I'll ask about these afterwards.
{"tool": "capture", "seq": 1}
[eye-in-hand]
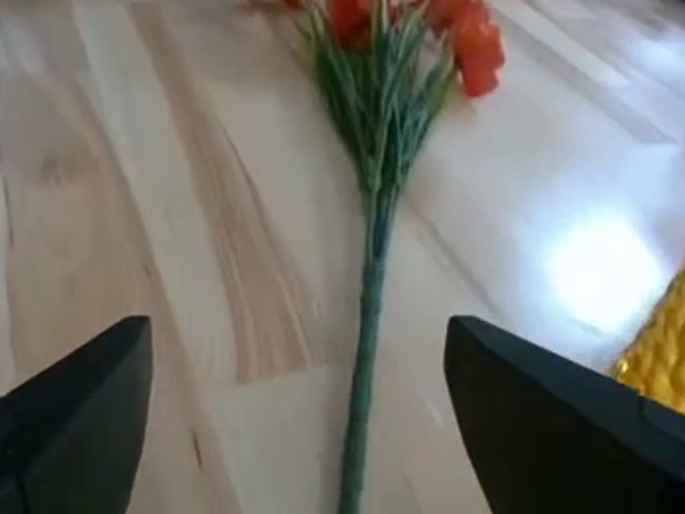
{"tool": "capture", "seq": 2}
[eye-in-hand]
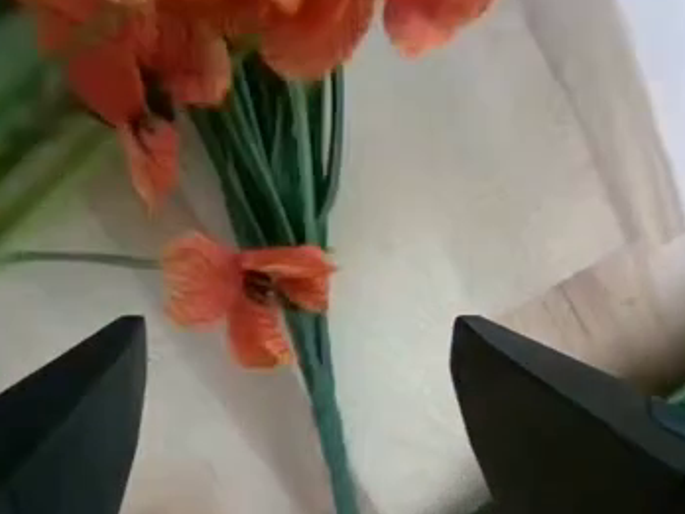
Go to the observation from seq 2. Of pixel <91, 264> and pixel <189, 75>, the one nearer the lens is pixel <189, 75>.
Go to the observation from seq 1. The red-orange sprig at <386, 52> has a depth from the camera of 28.4 cm.
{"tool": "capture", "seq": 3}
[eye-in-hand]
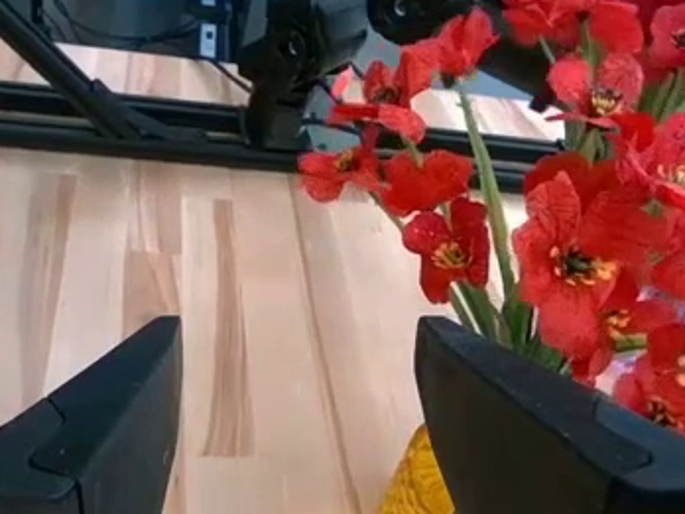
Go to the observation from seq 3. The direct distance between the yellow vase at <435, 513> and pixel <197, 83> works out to 48.4 cm.
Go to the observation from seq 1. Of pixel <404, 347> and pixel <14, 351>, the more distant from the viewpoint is pixel <404, 347>.
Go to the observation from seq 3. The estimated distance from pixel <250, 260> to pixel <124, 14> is 185.2 cm.
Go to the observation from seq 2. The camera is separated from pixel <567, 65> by 14.5 cm.
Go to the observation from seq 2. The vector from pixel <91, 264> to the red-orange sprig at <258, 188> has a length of 4.3 cm.
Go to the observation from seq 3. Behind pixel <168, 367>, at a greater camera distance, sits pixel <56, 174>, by 41.5 cm.
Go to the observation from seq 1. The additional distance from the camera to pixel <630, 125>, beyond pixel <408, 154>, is 8.5 cm.
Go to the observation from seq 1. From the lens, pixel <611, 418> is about 7.4 cm away.
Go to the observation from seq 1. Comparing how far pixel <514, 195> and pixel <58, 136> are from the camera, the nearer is pixel <58, 136>.
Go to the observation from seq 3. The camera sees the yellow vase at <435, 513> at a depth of 33.2 cm.
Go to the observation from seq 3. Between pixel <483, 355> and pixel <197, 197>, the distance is 46.6 cm.
